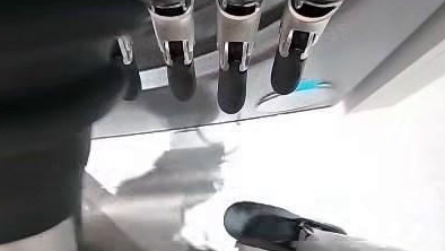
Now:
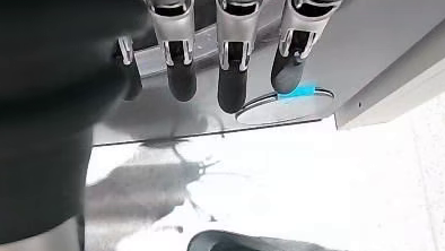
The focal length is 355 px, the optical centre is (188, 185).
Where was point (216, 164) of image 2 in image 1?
[236, 149]
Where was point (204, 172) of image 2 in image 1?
[226, 155]
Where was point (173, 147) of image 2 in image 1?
[199, 134]
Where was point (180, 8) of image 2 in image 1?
on the gripper
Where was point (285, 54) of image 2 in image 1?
on the gripper
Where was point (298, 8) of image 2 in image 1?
on the gripper
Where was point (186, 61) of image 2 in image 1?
on the gripper
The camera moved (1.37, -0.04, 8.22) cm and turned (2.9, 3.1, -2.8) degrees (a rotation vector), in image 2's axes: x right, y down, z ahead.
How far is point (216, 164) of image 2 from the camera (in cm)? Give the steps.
Same point in image 1: (236, 149)
Lens distortion: small
Corrected for the turn = (236, 149) rotated by (-2.9, -3.1, 2.8) degrees = (218, 169)
Disparity in y = 169 - 164 = 5 px, too small to triangulate
Depth: about 55.4 cm
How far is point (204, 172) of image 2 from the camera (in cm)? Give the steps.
Same point in image 1: (226, 155)
Lens distortion: small
Corrected for the turn = (226, 155) rotated by (-2.9, -3.1, 2.8) degrees = (208, 175)
Disparity in x = 208 - 204 = 4 px, too small to triangulate
Depth: about 55.4 cm
